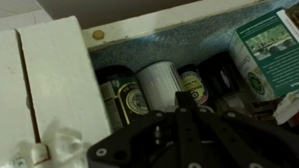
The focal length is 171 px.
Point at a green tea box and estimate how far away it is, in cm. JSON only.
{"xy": [271, 53], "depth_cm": 23.0}
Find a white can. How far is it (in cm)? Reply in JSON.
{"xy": [161, 84], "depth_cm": 24.3}
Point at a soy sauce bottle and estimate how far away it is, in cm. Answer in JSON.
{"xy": [195, 87], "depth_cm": 30.2}
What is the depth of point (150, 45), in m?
0.20
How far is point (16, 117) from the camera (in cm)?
11.7
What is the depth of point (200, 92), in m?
0.30
